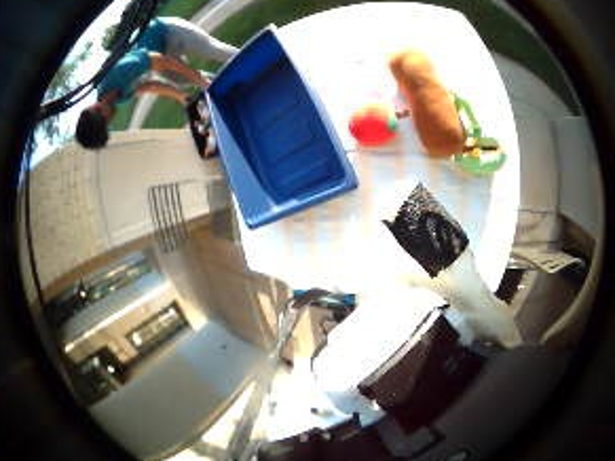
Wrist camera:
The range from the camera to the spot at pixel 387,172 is 27cm.
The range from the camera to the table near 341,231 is 35cm.
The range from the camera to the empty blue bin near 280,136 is 33cm.
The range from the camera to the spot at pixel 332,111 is 27cm.
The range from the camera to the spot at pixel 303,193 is 36cm.
